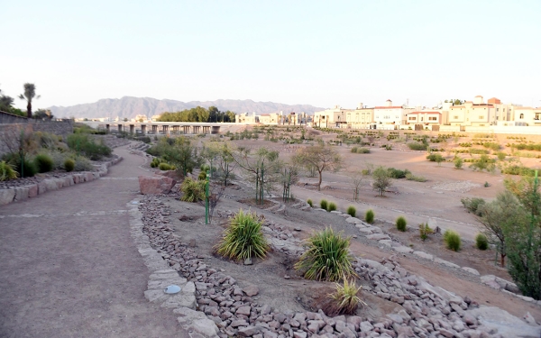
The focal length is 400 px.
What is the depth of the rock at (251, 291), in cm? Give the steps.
Opposite edges: (242, 289), (259, 289)
Actual span: about 27.5 cm
Span in the image = 259 - 242 = 17 px
Distance = focal length * actual span / span in the image = 400 * 27.5 / 17 = 647.1 cm
